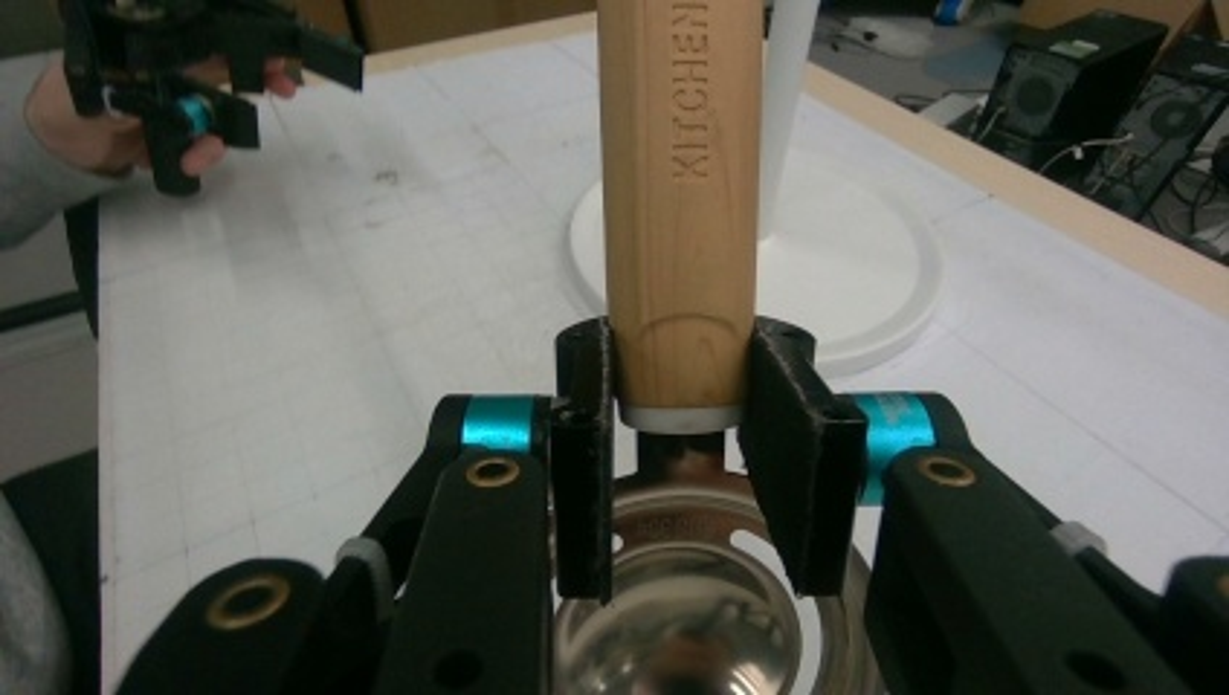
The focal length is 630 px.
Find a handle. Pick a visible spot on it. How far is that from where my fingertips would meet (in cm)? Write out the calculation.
Where the fingertips would meet: at (662, 395), depth ≈ 11.2 cm
Handle: at (679, 175), depth ≈ 9.4 cm
Forward = object depth - fingertip depth = 9.4 - 11.2 = -1.8 cm
Right of the fingertips ≈ 0.1 cm
Down from the fingertips ≈ -3.4 cm
Straight-line distance = sqrt(forward^2 + right^2 + down^2) = sqrt((-1.8)^2 + 0.1^2 + (-3.4)^2) = 3.8 cm
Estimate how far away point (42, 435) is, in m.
1.080
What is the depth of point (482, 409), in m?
0.083
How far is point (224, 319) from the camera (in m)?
0.327
